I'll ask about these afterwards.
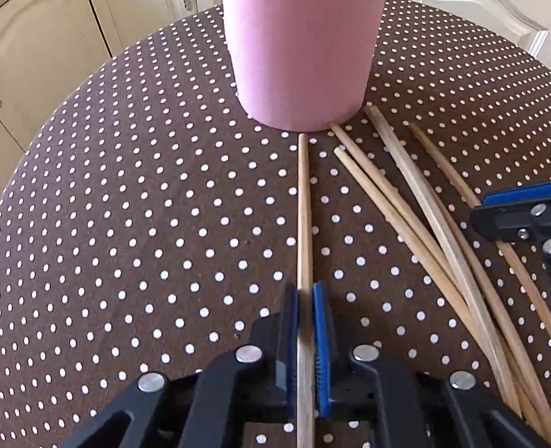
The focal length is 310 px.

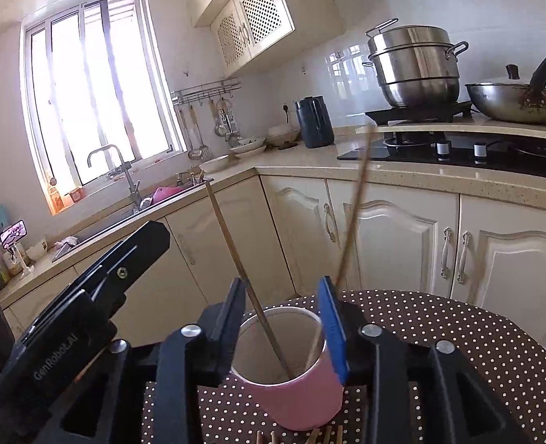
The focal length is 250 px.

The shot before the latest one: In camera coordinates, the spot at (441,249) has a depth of 5 in.
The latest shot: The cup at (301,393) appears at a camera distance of 6 in.
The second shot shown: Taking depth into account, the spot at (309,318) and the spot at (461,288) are 20 in apart.
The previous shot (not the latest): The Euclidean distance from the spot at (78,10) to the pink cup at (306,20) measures 38 in.
